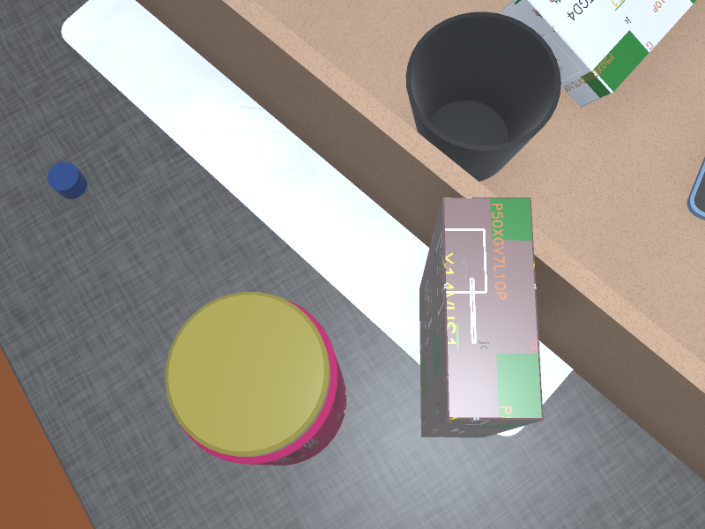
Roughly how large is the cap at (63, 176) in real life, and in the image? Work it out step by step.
True size ≈ 2.6 cm
Edges: (53, 166), (81, 194)
Size in pixels = sqrt((81 - 53)^2 + (194 - 166)^2) = 40 px
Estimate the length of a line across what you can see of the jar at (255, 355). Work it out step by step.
True size ≈ 7.9 cm
Edges: (255, 292), (255, 464)
Size in pixels = 464 - 292 = 172 px
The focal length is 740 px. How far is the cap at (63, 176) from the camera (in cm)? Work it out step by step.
Distance from the camera = focal length * true size / size in pixels = 740 * 2.6 / 40 = 48.1 cm
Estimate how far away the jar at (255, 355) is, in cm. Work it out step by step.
Distance from the camera = focal length * true size / size in pixels = 740 * 7.9 / 172 = 34.0 cm
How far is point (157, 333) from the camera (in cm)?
48.9
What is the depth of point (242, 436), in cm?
32.9
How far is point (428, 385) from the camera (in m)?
0.401
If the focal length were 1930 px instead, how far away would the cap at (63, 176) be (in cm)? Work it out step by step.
Distance from the camera = focal length * true size / size in pixels = 1930 * 2.6 / 40 = 125.5 cm
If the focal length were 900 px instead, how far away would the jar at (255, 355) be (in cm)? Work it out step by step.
Distance from the camera = focal length * true size / size in pixels = 900 * 7.9 / 172 = 41.3 cm
